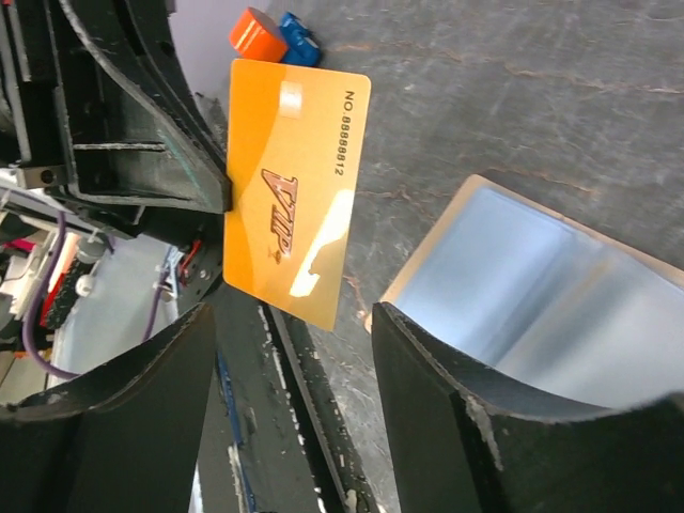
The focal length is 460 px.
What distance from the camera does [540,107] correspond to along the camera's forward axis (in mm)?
243

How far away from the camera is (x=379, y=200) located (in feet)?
1.012

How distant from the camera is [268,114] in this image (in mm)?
151

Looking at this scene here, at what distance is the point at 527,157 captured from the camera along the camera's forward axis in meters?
0.239

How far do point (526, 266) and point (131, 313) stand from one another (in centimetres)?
53.0

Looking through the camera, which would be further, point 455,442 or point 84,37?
point 84,37

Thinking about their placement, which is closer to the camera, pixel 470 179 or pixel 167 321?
pixel 470 179

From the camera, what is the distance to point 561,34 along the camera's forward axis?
0.816 ft

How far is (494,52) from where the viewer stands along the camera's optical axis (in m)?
0.278

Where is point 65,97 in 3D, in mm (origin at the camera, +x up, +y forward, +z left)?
(66, 181, 115)

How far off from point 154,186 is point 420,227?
15.3 cm

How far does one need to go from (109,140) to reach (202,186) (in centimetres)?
6.3

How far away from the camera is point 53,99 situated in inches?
7.42

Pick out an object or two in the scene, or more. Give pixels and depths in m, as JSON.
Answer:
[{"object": "pockets", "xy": [552, 290], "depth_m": 0.199}]

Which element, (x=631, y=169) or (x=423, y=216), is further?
(x=423, y=216)

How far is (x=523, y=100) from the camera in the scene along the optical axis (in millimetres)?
252

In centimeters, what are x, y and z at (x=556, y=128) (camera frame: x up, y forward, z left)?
(6.2, 23.3, -10.2)

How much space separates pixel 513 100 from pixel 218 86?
48.1cm
